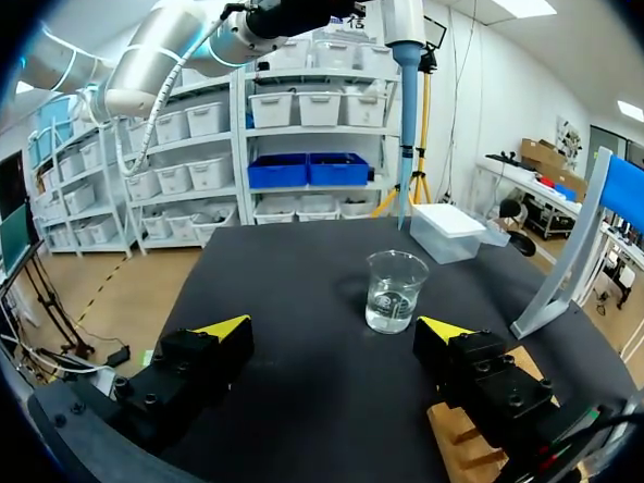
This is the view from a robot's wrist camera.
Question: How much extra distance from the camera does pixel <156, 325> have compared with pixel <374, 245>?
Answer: Around 0.66 m.

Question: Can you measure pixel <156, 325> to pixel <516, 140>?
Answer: Around 4.14 m.

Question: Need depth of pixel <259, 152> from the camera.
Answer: Around 1.96 m.

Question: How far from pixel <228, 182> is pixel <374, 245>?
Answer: Around 1.63 m.

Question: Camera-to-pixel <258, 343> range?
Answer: Around 0.24 m.

